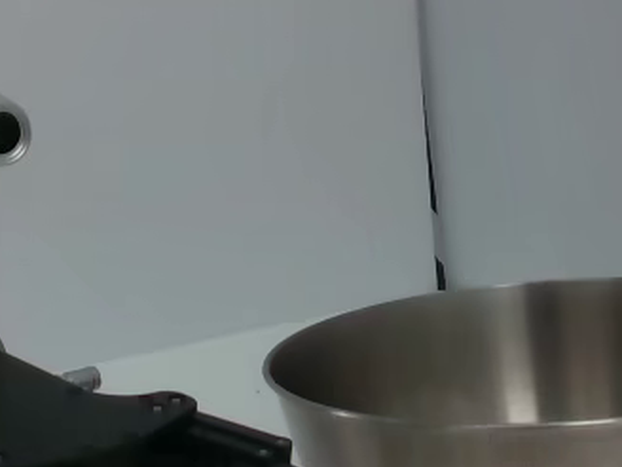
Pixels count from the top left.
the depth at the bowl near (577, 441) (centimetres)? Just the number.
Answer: 35.7
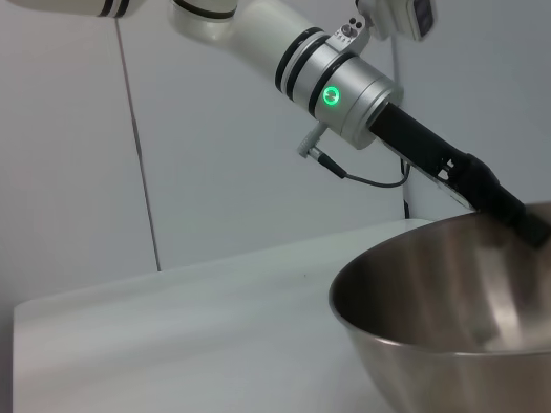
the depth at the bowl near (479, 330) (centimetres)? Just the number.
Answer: 44.5
